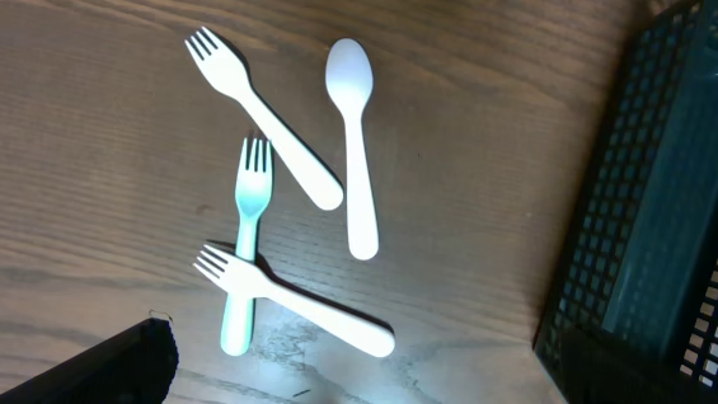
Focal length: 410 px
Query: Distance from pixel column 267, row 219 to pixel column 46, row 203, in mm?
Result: 162 millimetres
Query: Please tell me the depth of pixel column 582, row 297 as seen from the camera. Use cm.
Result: 27.2 centimetres
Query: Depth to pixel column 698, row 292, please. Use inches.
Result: 12.1 inches
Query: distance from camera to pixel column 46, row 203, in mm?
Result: 302 millimetres
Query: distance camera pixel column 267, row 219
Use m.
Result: 0.307 metres
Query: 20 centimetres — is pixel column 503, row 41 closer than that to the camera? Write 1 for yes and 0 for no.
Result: 0
